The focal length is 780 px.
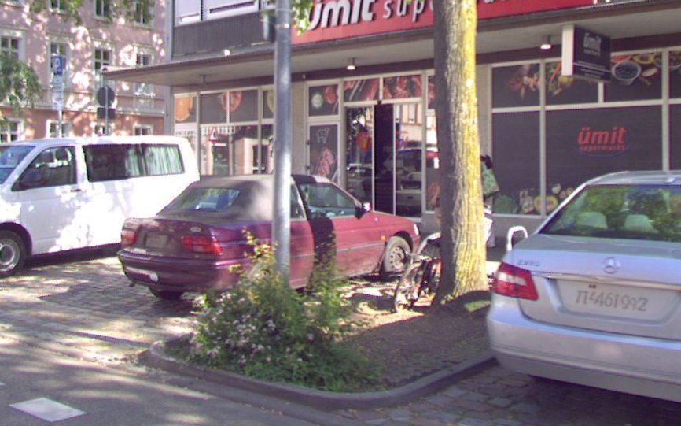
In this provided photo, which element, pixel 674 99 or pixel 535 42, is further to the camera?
pixel 535 42

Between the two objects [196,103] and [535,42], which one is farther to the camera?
[196,103]

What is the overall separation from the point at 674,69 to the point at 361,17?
5.18m

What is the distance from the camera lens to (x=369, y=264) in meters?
9.64

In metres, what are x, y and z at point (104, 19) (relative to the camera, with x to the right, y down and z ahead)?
(-12.02, -9.54, 38.81)

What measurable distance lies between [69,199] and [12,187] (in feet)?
3.00

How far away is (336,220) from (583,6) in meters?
7.04

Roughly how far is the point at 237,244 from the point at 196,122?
493 inches

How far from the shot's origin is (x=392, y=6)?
13.2m

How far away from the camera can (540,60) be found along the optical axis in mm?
13879

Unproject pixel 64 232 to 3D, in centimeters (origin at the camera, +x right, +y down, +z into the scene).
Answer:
(-411, 27, 1154)

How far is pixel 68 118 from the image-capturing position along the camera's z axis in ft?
124

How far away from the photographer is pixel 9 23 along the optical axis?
3494 cm

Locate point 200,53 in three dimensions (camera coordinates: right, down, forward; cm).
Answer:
(-358, -393, 1954)

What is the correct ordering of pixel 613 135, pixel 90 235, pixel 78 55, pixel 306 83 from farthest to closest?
pixel 78 55 → pixel 306 83 → pixel 613 135 → pixel 90 235

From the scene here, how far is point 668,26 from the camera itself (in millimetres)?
12480

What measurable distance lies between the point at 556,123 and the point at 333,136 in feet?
16.6

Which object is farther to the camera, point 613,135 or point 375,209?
point 613,135

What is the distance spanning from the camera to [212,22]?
19.2 meters

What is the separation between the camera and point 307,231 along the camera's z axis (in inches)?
342

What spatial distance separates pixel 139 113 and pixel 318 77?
25936 mm

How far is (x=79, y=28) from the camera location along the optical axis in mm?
37821

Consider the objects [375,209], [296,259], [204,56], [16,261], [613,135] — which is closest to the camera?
[296,259]
